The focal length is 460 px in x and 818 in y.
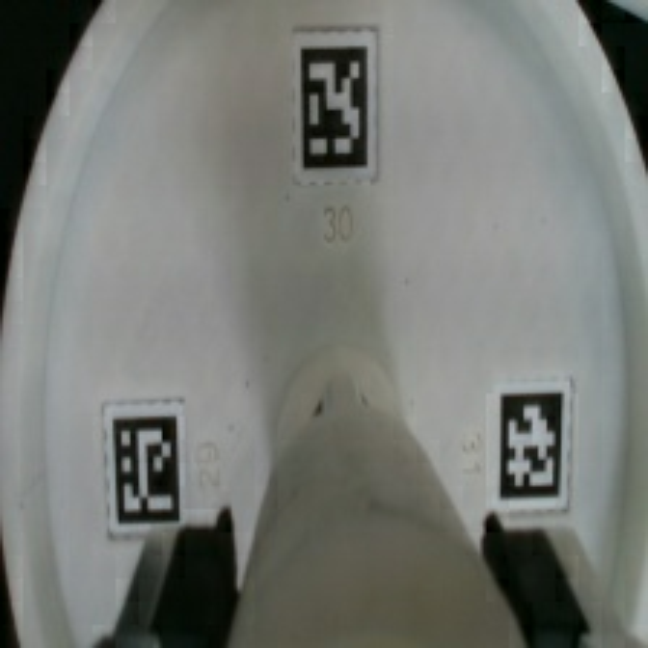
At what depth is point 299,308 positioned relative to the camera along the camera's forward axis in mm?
145

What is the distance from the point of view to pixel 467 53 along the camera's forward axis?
140 mm

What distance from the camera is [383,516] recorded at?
0.067 metres

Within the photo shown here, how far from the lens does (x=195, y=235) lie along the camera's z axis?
0.142 metres

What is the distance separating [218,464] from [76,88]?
7.5 cm

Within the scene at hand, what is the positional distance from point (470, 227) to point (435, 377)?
2.9cm

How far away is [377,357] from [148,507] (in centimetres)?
7.9

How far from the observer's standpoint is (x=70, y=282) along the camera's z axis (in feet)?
0.464

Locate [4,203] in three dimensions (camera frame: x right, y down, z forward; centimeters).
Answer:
(-10.1, -2.0, 14.2)

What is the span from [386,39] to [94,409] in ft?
0.368

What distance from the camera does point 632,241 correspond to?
5.50 inches

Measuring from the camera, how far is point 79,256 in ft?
0.463

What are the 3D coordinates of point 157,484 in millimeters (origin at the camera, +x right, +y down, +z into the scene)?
(-55, 30, 149)

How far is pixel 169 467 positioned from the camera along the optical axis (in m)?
0.148

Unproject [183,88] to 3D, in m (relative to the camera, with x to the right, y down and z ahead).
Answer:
(-0.044, -0.039, 0.138)

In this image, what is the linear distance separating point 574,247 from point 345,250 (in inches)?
2.86

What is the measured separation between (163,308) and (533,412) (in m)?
0.121

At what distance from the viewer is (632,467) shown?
149 millimetres
